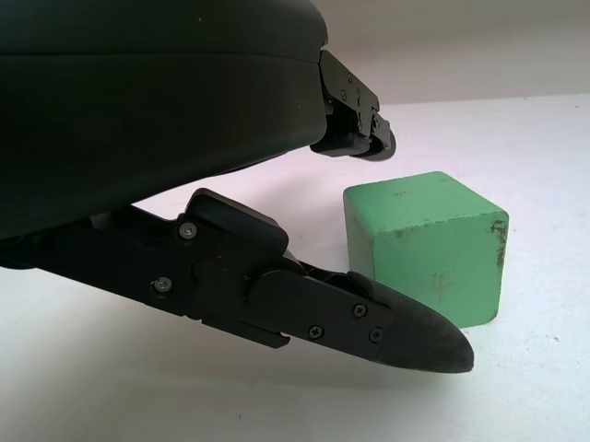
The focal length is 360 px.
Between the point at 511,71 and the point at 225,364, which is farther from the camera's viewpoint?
the point at 511,71

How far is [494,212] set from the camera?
115 mm

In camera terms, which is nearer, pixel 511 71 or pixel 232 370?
pixel 232 370

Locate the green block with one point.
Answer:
(426, 244)

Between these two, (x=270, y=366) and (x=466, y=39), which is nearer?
(x=270, y=366)

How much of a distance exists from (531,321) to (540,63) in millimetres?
373

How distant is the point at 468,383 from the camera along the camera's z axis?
0.118m

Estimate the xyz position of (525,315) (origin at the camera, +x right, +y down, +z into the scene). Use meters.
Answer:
(0.091, 0.039, 0.141)

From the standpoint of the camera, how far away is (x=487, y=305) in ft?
0.439

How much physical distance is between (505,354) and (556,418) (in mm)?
24

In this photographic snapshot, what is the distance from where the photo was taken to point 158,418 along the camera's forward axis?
12.3 cm

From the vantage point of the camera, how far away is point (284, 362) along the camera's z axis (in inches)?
5.40

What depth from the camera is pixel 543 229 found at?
193mm

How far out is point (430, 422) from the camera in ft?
0.357

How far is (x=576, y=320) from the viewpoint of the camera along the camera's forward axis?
13.5 centimetres

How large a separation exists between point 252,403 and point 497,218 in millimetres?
102

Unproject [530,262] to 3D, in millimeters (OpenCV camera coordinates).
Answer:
(112, 22, 170)

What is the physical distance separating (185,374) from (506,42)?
44.9cm
